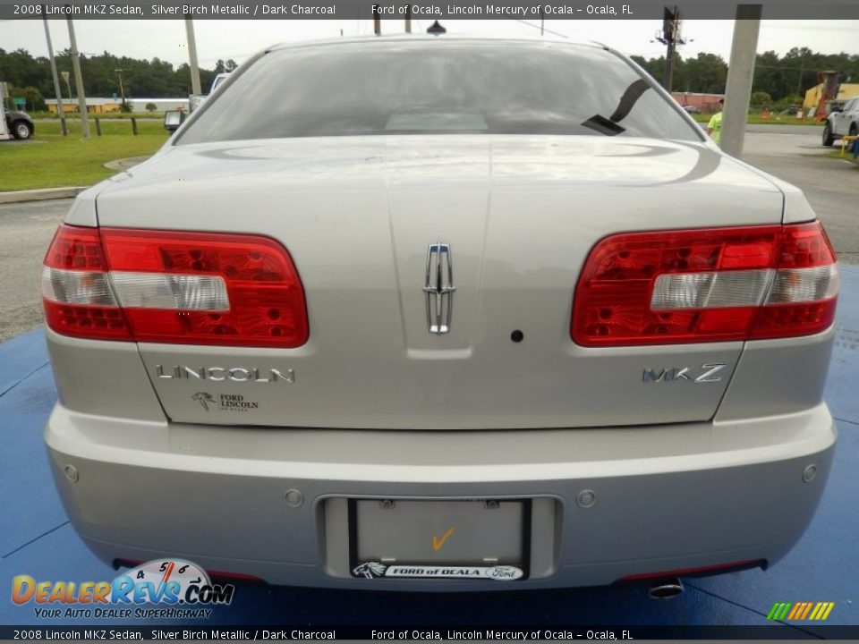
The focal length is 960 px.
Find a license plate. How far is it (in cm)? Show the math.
Location: (438, 538)
Opposite edges: (349, 538), (530, 540)
Span in pixels = √((530 − 349)² + (540 − 538)²) = 181 px
True span ≈ 34.0 cm
Depth = focal length × true span ÷ span in pixels = 960 × 34.0 ÷ 181 = 180.3 cm
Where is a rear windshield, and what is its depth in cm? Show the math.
Location: (438, 91)
Opposite edges: (201, 109), (659, 95)
Span in pixels = √((659 − 201)² + (109 − 95)²) = 458 px
True span ≈ 121.2 cm
Depth = focal length × true span ÷ span in pixels = 960 × 121.2 ÷ 458 = 254.0 cm
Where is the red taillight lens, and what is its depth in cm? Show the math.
Location: (706, 286)
Opposite edges: (575, 299), (837, 274)
Span in pixels = √((837 − 575)² + (299 − 274)²) = 263 px
True span ≈ 47.9 cm
Depth = focal length × true span ÷ span in pixels = 960 × 47.9 ÷ 263 = 174.8 cm
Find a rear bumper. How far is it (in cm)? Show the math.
Location: (572, 538)
Opposite edges: (62, 490), (819, 490)
Span in pixels = 819 − 62 = 757 px
True span ≈ 140.5 cm
Depth = focal length × true span ÷ span in pixels = 960 × 140.5 ÷ 757 = 178.2 cm
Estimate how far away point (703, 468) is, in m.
1.760
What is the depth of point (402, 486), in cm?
173.2
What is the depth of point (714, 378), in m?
1.785
